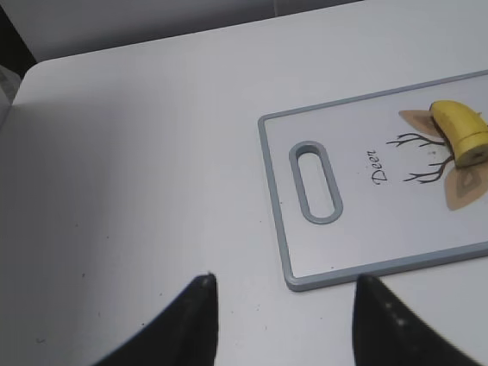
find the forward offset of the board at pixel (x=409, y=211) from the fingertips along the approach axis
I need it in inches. That'd be 9.8 in.
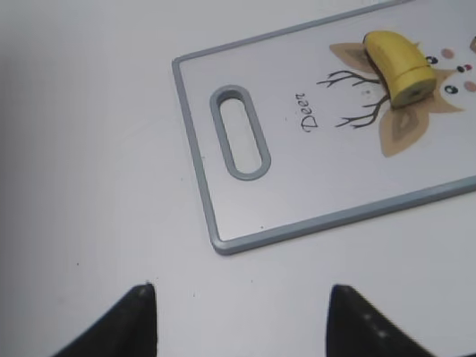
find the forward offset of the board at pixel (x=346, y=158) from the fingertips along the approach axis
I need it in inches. That'd be 10.0 in.
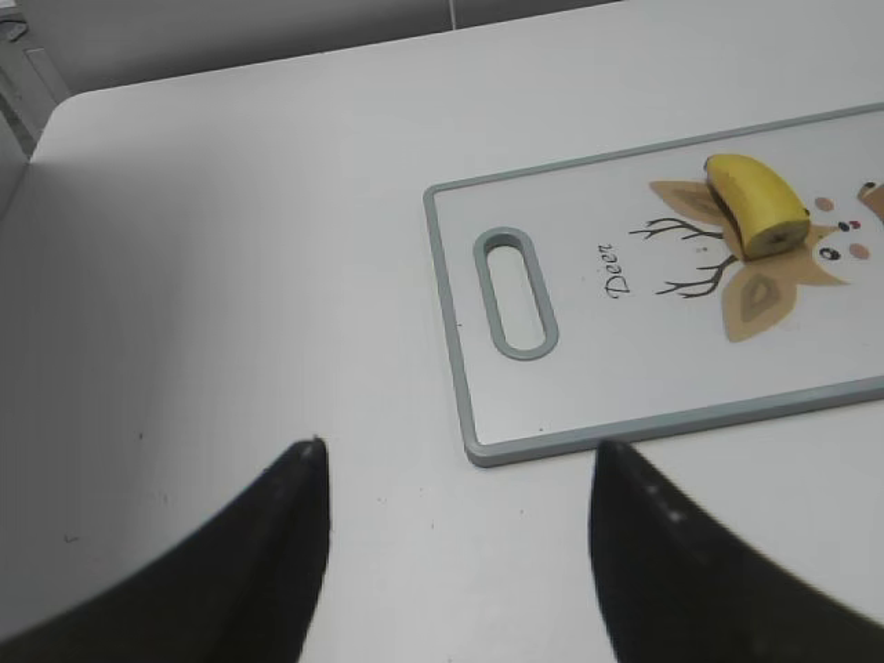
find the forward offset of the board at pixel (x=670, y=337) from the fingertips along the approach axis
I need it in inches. That'd be 9.9 in.
